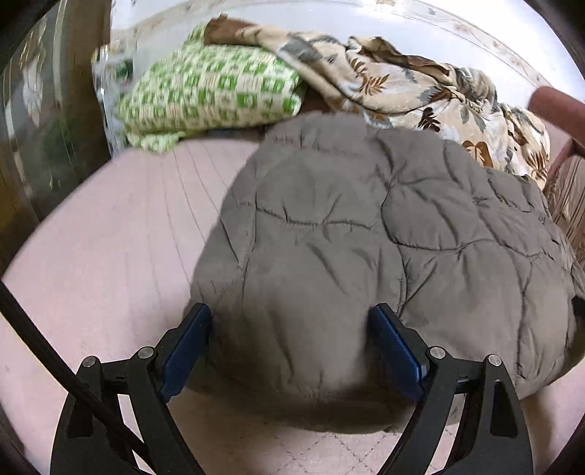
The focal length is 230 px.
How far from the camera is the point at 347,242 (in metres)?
0.135

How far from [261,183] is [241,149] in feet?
1.101

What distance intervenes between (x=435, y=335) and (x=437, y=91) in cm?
58.8

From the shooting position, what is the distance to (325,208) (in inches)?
6.09

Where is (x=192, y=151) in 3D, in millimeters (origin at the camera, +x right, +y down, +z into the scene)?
(-228, -213, 451)

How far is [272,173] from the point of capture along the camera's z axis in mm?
184

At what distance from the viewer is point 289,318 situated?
10.7cm

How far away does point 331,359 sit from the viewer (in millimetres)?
95

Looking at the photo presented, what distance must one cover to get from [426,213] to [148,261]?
0.277 metres

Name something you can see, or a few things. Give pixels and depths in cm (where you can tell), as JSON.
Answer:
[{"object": "wooden door", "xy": [37, 110]}, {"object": "grey-brown quilted puffer jacket", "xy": [384, 238], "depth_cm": 13.6}, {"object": "green checked pillow", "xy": [212, 91], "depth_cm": 37.2}, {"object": "pink quilted bed", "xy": [110, 238], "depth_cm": 24.8}]

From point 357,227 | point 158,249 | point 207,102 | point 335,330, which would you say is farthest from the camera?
point 207,102

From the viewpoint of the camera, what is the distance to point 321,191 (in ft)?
0.538

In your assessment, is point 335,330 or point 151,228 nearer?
point 335,330

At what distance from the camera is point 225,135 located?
51.2 centimetres

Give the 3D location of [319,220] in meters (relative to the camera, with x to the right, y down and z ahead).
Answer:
(0.018, -0.015, 0.149)

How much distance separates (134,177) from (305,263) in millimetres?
455

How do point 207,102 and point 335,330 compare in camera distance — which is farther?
point 207,102

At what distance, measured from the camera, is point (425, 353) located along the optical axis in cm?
6.7
